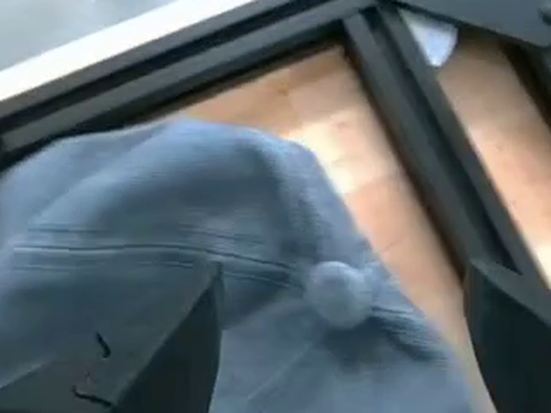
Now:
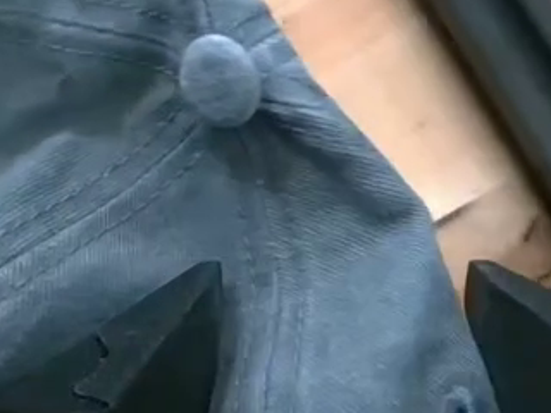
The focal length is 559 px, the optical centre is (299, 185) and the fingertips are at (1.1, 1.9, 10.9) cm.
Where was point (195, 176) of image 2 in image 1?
[318, 370]
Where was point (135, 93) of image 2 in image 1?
[270, 306]
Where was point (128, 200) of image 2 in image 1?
[266, 391]
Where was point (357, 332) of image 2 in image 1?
out of view
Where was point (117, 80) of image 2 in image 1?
[259, 295]
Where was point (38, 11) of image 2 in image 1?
[210, 247]
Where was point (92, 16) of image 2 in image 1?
[245, 250]
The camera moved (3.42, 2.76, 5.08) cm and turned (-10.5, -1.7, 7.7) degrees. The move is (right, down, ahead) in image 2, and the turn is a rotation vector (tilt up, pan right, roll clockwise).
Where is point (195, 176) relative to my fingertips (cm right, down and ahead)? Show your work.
Match in image 1: (318, 370)
Lens distortion: small
Without the rotation = (318, 370) rotated by (10.5, 1.7, -7.7) degrees = (350, 257)
Parallax in x = 350 - 195 = 155 px
Pixels from centre = 350 - 299 = 51 px
Depth = (focal length × move right - pixels from centre × move ahead) / parallax = (559 × 3.42 - 51 × 5.08) / 155 = (1911.78 - 259.08) / 155 = 1652.7 / 155 = 10.7 cm
Right of the camera = (x - centre x) × depth / focal length = (195 - 299) × 10.7 / 559 = -2.0 cm
Down from the camera = (y - centre y) × depth / focal length = (176 - 185) × 10.7 / 559 = -0.2 cm
From the fingertips = (right, down, depth) - fingertips = (-2.0, -0.2, 10.7) - (1.1, 1.9, 10.9) = (-3.1, -2.1, -0.2) cm
Is that point where the fingertips would close? no
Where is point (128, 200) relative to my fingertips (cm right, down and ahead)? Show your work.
Match in image 1: (266, 391)
Lens distortion: small
Without the rotation = (266, 391) rotated by (10.5, 1.7, -7.7) degrees = (304, 282)
Parallax in x = 304 - 128 = 176 px
Pixels from centre = 304 - 299 = 5 px
Depth = (focal length × move right - pixels from centre × move ahead) / parallax = (559 × 3.42 - 5 × 5.08) / 176 = (1911.78 - 25.4) / 176 = 1886.38 / 176 = 10.7 cm
Right of the camera = (x - centre x) × depth / focal length = (128 - 299) × 10.7 / 559 = -3.3 cm
Down from the camera = (y - centre y) × depth / focal length = (200 - 185) × 10.7 / 559 = 0.3 cm
From the fingertips = (right, down, depth) - fingertips = (-3.3, 0.3, 10.7) - (1.1, 1.9, 10.9) = (-4.4, -1.6, -0.2) cm
Is that point where the fingertips would close? maybe
